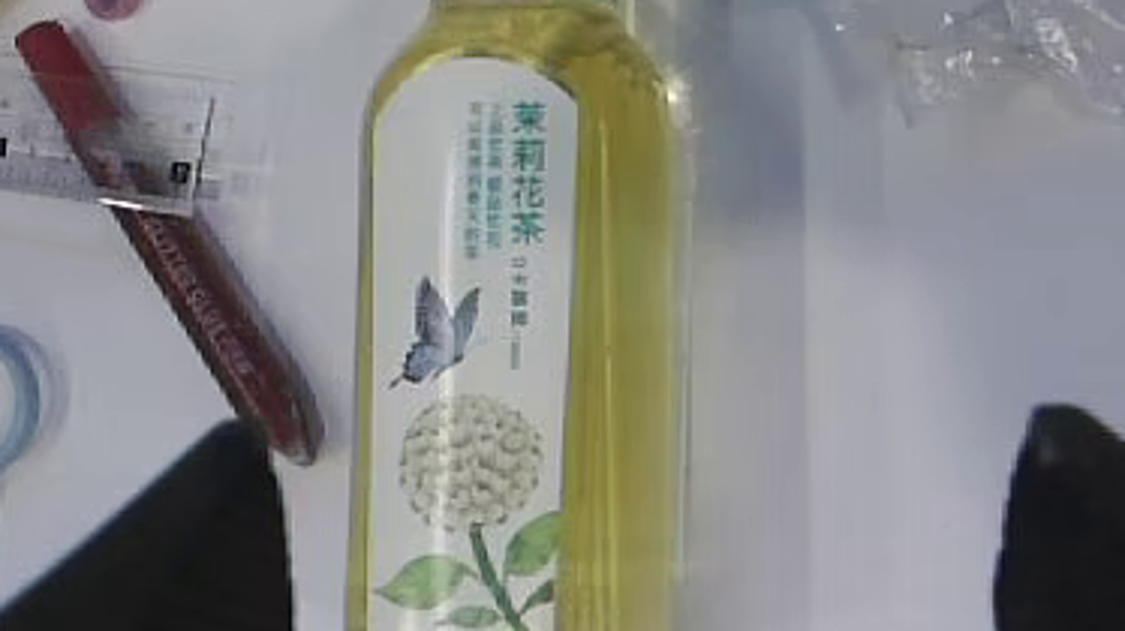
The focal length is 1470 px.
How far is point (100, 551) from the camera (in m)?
0.094
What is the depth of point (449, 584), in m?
0.278
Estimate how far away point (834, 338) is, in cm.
33.1
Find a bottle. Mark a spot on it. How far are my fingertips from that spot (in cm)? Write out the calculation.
Where the fingertips would meet: at (636, 454), depth: about 12.1 cm
Bottle: at (518, 359), depth: about 28.2 cm
Ahead = object depth - fingertip depth = 28.2 - 12.1 = 16.1 cm
Right of the fingertips: about -2.4 cm
Down from the fingertips: about 1.6 cm
Straight-line distance = sqrt(ahead^2 + right^2 + down^2) = sqrt(16.1^2 + (-2.4)^2 + 1.6^2) = 16.4 cm
